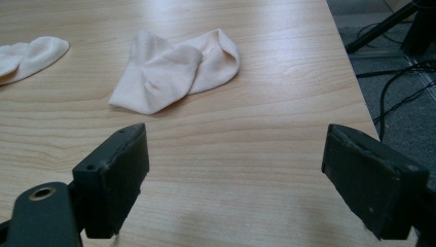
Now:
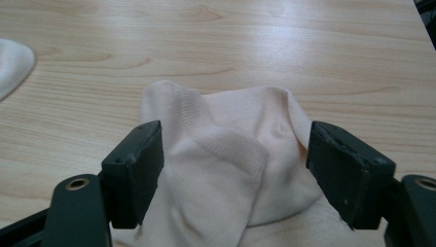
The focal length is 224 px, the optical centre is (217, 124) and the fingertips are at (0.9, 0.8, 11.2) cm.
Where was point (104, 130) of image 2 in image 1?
[113, 77]
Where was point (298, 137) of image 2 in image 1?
[225, 51]
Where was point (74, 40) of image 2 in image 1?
[94, 34]
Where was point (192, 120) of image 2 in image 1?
[161, 49]
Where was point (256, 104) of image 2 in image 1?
[203, 41]
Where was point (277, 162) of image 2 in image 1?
[209, 59]
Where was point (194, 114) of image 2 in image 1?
[163, 47]
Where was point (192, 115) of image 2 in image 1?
[161, 48]
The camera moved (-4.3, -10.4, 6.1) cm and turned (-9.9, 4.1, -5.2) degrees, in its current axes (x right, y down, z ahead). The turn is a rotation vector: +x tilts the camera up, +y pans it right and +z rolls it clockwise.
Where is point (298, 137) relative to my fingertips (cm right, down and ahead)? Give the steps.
Same point in image 1: (225, 51)
Lens distortion: small
Without the rotation = (225, 51) rotated by (9.9, -4.1, 5.2) degrees = (218, 6)
Disparity in y = 6 - 137 = -131 px
Pixels from centre = 6 - 124 = -118 px
Depth = (focal length × move down - pixels from centre × move ahead) / disparity = (224 × (-10.4) - (-118) × 6.1) / (-131) = (-2329.6 - (-719.8)) / (-131) = -1609.8 / (-131) = 12.3 cm
Right of the camera = (x - centre x) × depth / focal length = (298 - 217) × 12.3 / 224 = 4.4 cm
Down from the camera = (y - centre y) × depth / focal length = (137 - 124) × 12.3 / 224 = 0.7 cm
From the fingertips = (right, down, depth) - fingertips = (4.4, 0.7, 12.3) - (0.9, 0.8, 11.2) = (3.5, -0.1, 1.1) cm
Between the fingers? maybe
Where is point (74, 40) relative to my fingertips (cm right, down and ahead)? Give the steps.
Same point in image 1: (94, 34)
Lens distortion: small
Without the rotation = (94, 34) rotated by (9.9, -4.1, 5.2) degrees = (71, -34)
Disparity in y = -34 - 40 = -74 px
Pixels from centre = -34 - 124 = -158 px
Depth = (focal length × move down - pixels from centre × move ahead) / disparity = (224 × (-10.4) - (-158) × 6.1) / (-74) = (-2329.6 - (-963.8)) / (-74) = -1365.8 / (-74) = 18.5 cm
Right of the camera = (x - centre x) × depth / focal length = (74 - 217) × 18.5 / 224 = -11.8 cm
Down from the camera = (y - centre y) × depth / focal length = (40 - 124) × 18.5 / 224 = -6.9 cm
From the fingertips = (right, down, depth) - fingertips = (-11.8, -6.9, 18.5) - (0.9, 0.8, 11.2) = (-12.7, -7.7, 7.3) cm
Between the fingers? no
